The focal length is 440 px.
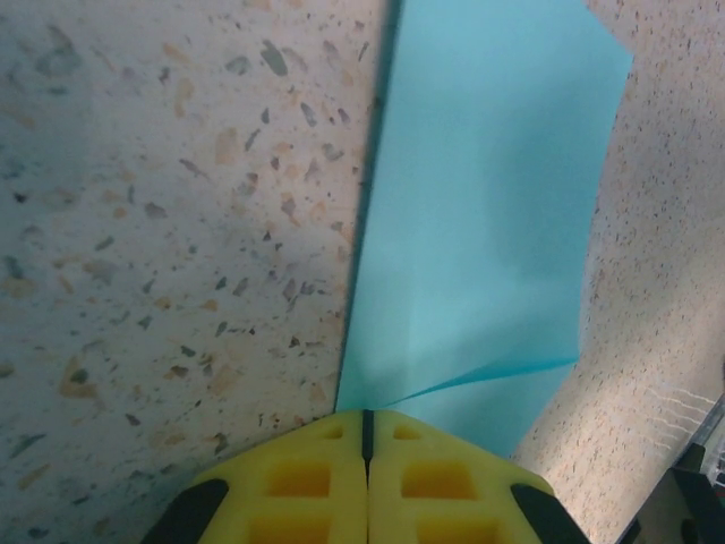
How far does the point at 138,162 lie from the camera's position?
0.182 ft

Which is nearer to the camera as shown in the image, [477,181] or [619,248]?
[477,181]

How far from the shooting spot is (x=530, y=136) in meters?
0.115

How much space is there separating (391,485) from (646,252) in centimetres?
18.8

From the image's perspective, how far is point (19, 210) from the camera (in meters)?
0.049

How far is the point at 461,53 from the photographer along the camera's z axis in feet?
0.295

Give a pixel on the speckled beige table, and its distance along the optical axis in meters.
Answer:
(171, 227), 0.060 meters

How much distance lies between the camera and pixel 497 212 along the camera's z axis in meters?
0.112

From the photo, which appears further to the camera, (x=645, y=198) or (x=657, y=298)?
(x=657, y=298)

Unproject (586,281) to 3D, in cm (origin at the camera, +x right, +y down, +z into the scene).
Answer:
(8.1, 0.4, 15.9)

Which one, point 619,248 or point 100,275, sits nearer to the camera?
point 100,275

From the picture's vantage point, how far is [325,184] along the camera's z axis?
0.075 m

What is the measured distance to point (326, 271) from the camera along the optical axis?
0.261 ft

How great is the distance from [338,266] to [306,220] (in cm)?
1.1

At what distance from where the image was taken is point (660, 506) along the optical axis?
0.117m

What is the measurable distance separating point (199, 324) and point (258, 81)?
3.7 centimetres

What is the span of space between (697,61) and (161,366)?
23.4 cm

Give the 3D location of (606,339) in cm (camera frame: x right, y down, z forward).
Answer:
(10.5, 2.9, 18.8)
